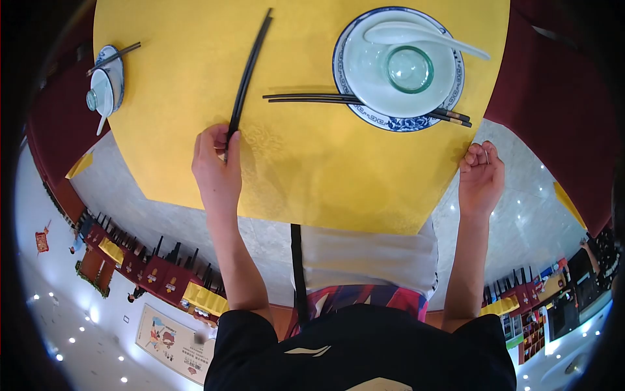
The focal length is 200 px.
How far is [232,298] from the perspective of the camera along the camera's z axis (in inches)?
12.33

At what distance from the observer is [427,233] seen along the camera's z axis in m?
0.503

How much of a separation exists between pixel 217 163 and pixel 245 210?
20.0 cm

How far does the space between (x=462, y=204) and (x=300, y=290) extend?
41.9cm

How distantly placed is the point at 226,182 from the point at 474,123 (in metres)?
0.377

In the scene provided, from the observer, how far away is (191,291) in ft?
7.531

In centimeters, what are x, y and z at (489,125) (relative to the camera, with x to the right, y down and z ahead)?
(102.6, -46.2, 84.6)

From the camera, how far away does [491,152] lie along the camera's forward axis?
208mm

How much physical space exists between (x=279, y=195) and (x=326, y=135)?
0.163 meters

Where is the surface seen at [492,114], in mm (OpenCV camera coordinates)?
(548, -277, 422)

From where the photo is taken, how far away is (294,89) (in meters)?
0.227

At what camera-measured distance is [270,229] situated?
1.896 m

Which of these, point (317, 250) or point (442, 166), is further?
point (317, 250)

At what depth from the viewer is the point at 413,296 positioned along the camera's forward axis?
0.421 m

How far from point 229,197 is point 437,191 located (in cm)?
35.0

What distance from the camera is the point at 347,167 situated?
315 millimetres

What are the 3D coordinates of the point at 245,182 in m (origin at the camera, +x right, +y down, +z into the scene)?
(-0.146, -0.033, 0.356)

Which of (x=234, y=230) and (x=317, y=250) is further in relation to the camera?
(x=317, y=250)

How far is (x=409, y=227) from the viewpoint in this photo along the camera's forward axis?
1.362ft

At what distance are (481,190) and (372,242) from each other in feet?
1.006
